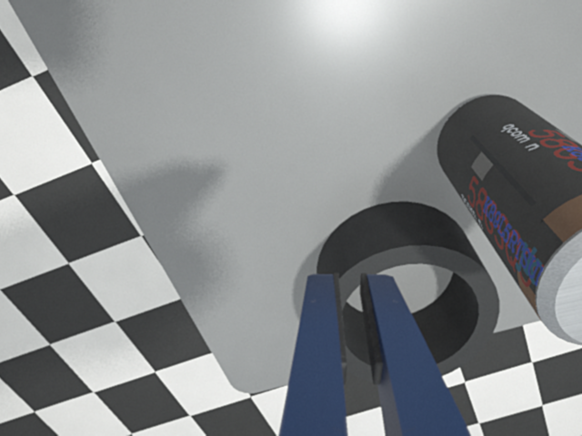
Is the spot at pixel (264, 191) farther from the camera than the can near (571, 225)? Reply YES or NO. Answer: YES
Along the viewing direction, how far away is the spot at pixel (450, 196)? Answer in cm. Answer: 27.7
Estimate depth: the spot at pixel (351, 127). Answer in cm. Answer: 25.7
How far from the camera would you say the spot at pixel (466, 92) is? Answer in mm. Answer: 247
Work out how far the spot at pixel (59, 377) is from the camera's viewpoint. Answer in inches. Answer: 13.8
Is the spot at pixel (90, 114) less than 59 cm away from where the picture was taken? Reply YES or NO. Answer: YES
